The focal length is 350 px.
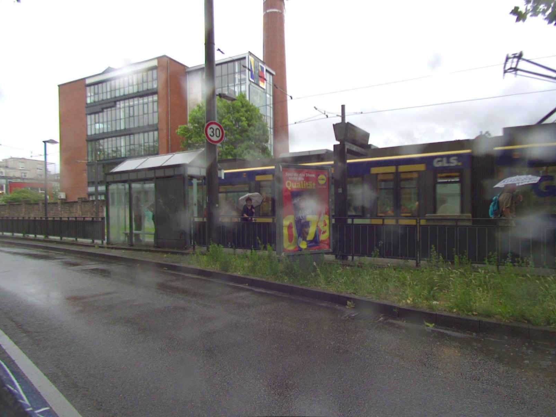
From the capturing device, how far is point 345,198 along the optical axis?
26.1 ft

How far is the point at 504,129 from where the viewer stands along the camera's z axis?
8.74 metres

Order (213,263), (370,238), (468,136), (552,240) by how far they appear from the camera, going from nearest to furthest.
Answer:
(552,240), (370,238), (213,263), (468,136)

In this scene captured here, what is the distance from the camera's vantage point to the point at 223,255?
871cm

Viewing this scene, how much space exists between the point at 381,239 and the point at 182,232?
6052 mm

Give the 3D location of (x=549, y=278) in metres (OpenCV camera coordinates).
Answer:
(4.48, 1.13, 5.58)

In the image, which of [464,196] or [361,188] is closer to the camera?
[464,196]

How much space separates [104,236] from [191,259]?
236 inches

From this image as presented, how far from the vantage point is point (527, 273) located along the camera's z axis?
206 inches

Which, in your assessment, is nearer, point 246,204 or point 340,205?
point 340,205

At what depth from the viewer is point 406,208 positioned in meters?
9.63

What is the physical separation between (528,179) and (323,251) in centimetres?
426

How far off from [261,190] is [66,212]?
2939cm

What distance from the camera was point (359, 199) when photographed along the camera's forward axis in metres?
10.4

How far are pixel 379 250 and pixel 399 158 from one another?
3540mm

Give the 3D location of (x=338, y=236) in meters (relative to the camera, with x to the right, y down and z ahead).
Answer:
(1.41, 0.62, 7.99)

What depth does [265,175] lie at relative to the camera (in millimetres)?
12234

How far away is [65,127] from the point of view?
152ft

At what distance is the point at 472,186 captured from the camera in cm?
884

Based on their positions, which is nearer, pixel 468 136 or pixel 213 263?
pixel 213 263

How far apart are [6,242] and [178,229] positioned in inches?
495

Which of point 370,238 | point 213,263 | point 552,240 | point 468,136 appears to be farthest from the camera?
point 468,136

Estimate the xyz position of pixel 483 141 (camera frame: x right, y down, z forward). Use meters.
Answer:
(5.36, -1.70, 8.86)
